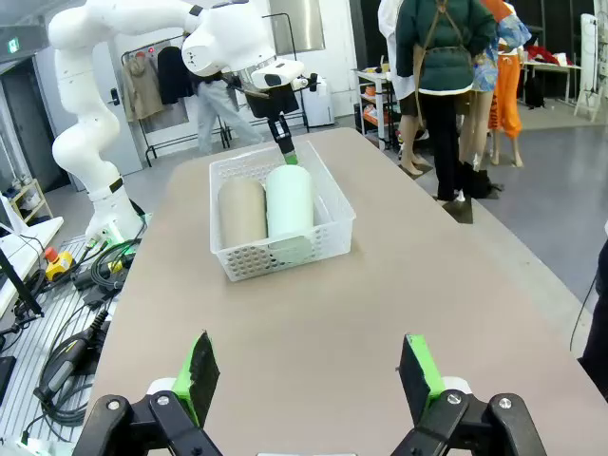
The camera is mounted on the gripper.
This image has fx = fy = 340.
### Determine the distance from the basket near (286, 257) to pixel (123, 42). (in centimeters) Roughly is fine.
Straight line: 401 cm.

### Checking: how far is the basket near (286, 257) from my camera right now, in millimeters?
Its depth is about 504 mm.

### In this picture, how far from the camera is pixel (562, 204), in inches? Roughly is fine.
Roughly 77 in from the viewpoint.

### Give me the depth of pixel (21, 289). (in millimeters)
Somewhere near 559 mm.

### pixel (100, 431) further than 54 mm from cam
yes

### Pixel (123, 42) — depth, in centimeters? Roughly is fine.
307 cm.

